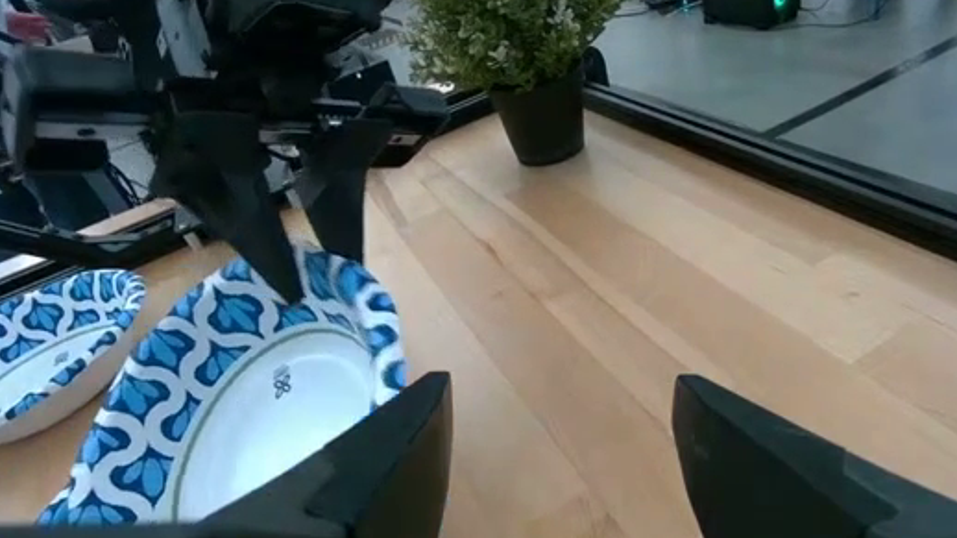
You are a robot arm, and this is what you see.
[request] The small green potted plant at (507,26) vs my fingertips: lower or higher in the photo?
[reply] The small green potted plant at (507,26) is higher in the photo.
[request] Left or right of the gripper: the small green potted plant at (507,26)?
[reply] From what I can see, left.
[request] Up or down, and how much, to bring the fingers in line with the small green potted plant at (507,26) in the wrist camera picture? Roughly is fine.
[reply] I'd say 4 inches up.
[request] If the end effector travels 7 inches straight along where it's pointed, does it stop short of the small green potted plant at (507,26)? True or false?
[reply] True.
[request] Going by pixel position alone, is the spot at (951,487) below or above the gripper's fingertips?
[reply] In the camera image, the spot at (951,487) is below the gripper's fingertips.
